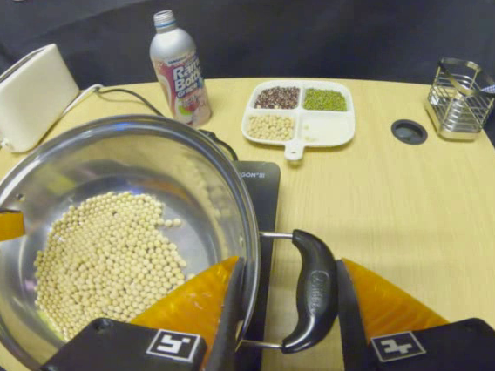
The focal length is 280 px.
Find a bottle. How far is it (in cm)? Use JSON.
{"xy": [173, 54], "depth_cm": 32.1}
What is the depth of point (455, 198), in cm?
28.7
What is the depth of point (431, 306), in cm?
20.3
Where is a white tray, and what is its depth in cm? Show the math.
Location: (324, 126)
Opposite edges: (242, 118), (355, 122)
Apparent span = sqrt((355 - 242)^2 + (122 - 118)^2) = 113 px
True span ≈ 16.2 cm
Depth = focal length * true span / apparent span = 280 * 16.2 / 113 = 40.1 cm
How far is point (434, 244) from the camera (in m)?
0.25
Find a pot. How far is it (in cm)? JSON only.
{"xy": [146, 154], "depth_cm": 21.6}
